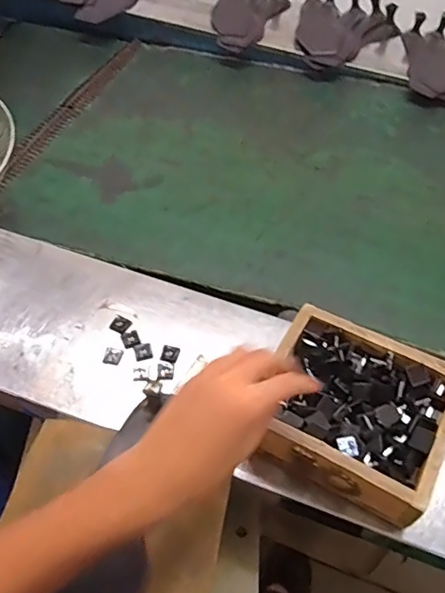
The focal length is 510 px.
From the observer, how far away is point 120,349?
1.883ft

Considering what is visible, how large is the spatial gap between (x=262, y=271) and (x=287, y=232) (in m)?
0.077

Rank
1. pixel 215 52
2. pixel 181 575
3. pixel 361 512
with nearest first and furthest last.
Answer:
1. pixel 181 575
2. pixel 361 512
3. pixel 215 52

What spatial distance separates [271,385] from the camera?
37.1cm

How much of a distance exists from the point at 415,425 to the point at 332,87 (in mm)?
688

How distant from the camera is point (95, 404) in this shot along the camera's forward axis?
1.744 ft

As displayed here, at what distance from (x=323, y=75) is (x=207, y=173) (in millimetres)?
329

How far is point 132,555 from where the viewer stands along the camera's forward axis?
1.349ft

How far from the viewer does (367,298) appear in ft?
2.110

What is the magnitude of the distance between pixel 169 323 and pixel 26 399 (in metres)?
0.170

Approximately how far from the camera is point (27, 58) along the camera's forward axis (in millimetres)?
1051

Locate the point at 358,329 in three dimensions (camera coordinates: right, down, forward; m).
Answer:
(0.141, 0.035, 0.521)

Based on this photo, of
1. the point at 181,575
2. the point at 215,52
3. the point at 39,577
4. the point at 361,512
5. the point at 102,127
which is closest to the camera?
the point at 39,577

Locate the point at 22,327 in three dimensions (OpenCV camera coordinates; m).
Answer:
(-0.225, 0.036, 0.596)

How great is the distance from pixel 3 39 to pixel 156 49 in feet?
1.075

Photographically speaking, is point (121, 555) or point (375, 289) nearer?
point (121, 555)

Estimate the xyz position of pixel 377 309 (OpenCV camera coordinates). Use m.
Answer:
(0.197, 0.017, 0.635)

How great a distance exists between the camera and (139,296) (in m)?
0.616

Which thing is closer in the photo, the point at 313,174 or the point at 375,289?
the point at 375,289

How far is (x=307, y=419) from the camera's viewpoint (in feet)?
1.575

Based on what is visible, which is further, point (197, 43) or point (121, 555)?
point (197, 43)

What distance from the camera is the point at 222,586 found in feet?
1.761

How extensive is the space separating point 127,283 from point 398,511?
15.34 inches
